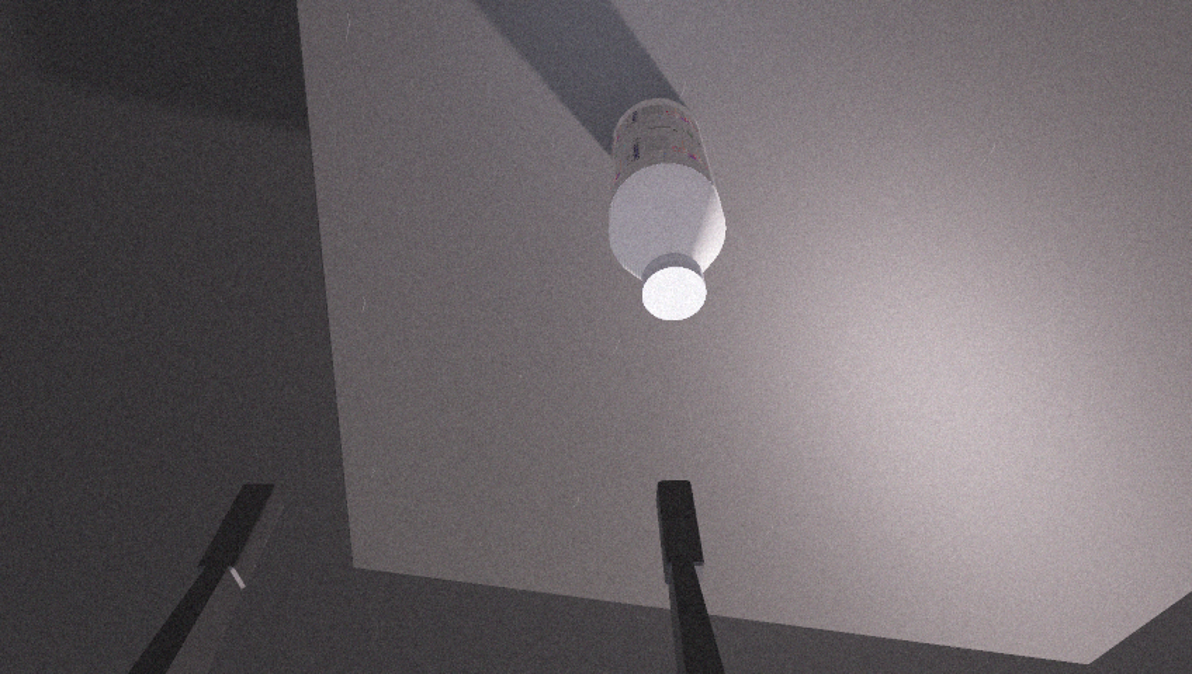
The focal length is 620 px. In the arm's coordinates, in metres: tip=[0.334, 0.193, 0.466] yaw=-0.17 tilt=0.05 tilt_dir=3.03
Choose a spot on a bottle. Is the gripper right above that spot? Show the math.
Bottle: pixel (664, 207)
Spot straight below the gripper: (577, 55)
Offset right in the picture ~ 0.053 m
Offset up in the picture ~ -0.036 m
Picture right, in the arm's axes = (cos(yaw), sin(yaw)) = (cos(-0.17), sin(-0.17)) = (0.986, -0.169)
Picture up, in the arm's axes = (-sin(yaw), cos(yaw)) = (0.169, 0.986)
Move = offset right * picture right + offset up * picture up = 0.053 * (0.986, -0.169) + (-0.036) * (0.169, 0.986) = (0.046, -0.044) m
New position = tip + move = (0.334, 0.193) + (0.046, -0.044) = (0.380, 0.149) m
Length of the move = sqrt(0.046**2 + (-0.044)**2) = 0.064 m
Lined up (within 0.02 m)? 0.064 >= 0.02, so no
